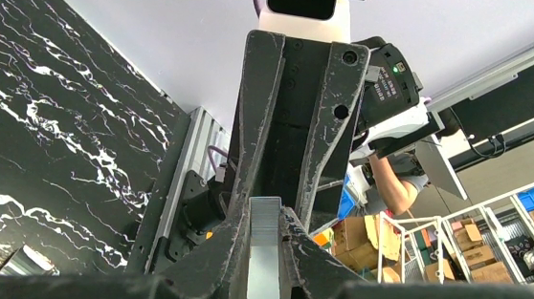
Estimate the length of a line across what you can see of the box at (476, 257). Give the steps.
Real size ≈ 22.7 cm
Endpoints: (467, 261), (492, 252)
Size in the image = √((492 - 467)² + (261 - 252)²) = 27 px
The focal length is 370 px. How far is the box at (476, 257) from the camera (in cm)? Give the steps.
Depth = focal length × real size / size in the image = 370 × 22.7 / 27 = 311.1 cm
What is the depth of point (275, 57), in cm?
20.5
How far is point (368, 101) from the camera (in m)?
0.288
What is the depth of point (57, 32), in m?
0.598
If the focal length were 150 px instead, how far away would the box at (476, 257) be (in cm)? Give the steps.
Depth = focal length × real size / size in the image = 150 × 22.7 / 27 = 126.1 cm
